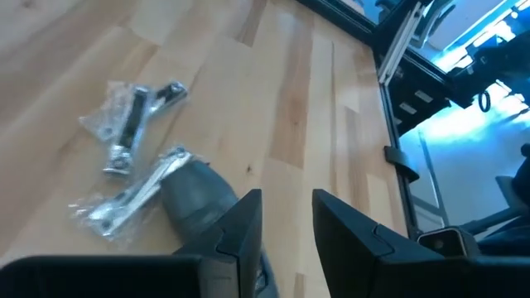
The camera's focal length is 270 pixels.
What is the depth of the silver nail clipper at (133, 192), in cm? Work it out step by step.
Actual size ~ 7.9 cm
Edges: (94, 229), (183, 148)
Size in the image = sqrt((183 - 94)**2 + (229 - 148)**2) = 120 px
Depth = focal length * actual size / size in the image = 270 * 7.9 / 120 = 17.8 cm
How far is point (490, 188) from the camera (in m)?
2.15
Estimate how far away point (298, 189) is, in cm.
25.7
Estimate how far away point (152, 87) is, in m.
0.24
